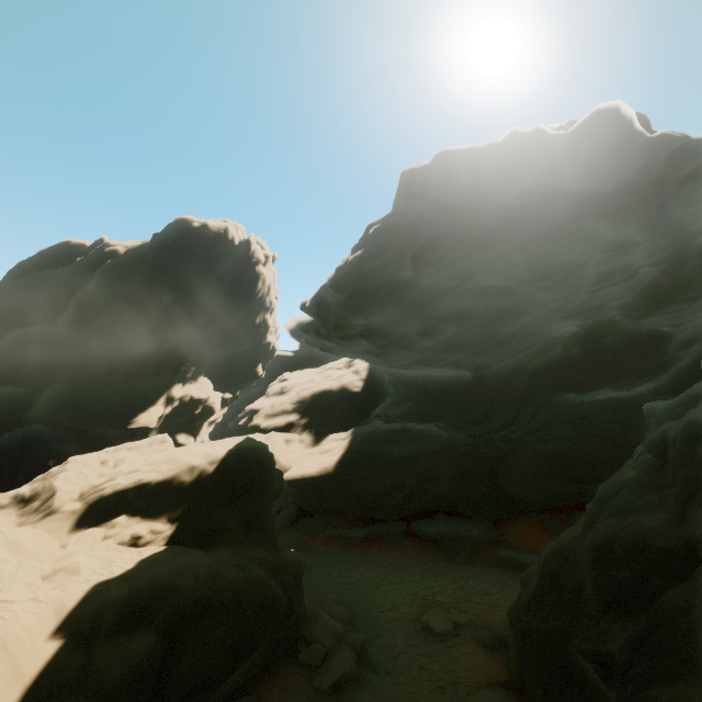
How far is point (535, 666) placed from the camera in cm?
874

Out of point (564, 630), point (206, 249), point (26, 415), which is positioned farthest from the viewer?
point (206, 249)

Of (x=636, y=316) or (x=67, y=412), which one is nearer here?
(x=636, y=316)

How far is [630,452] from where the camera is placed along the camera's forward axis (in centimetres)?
1972

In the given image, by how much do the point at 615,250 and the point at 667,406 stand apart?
819 centimetres

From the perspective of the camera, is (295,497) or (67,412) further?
(67,412)

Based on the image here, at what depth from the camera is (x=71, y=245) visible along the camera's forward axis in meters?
50.0

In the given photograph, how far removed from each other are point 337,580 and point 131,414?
2211 centimetres

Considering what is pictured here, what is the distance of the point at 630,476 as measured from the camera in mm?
9023

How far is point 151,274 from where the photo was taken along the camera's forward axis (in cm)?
3559

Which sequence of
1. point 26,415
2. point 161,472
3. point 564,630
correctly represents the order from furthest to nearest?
point 26,415
point 161,472
point 564,630

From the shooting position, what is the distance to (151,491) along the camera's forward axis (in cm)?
1208

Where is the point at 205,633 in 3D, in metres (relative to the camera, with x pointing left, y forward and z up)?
(3.33, 8.03, -6.46)

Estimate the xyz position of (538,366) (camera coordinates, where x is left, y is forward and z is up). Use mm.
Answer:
(-11755, 22062, -1000)

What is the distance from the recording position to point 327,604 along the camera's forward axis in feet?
48.0

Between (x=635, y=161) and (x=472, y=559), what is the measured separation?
20.1 meters

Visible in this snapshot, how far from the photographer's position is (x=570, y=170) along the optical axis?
1232 cm

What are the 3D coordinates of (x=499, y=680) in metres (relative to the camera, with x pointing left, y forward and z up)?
(-4.43, 10.45, -9.82)

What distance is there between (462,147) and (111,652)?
16257mm

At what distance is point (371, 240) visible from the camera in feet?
45.0

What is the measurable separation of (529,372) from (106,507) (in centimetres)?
2227

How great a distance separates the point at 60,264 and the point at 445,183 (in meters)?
57.2

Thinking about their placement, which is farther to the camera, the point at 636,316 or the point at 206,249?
the point at 206,249
